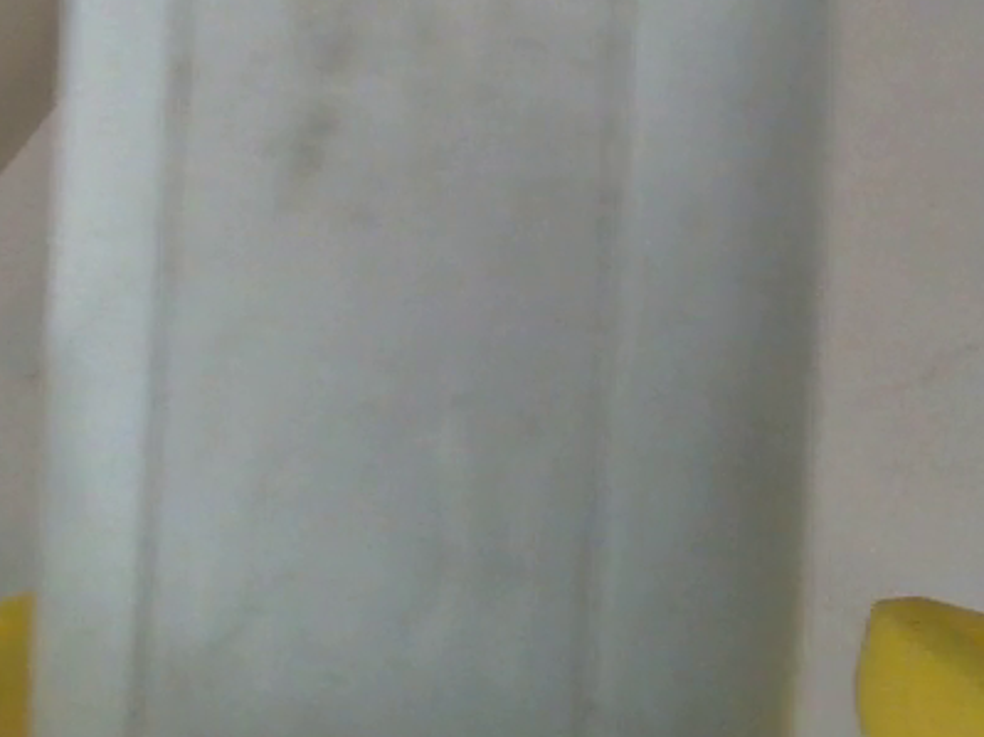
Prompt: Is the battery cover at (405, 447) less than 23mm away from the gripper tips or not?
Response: No.

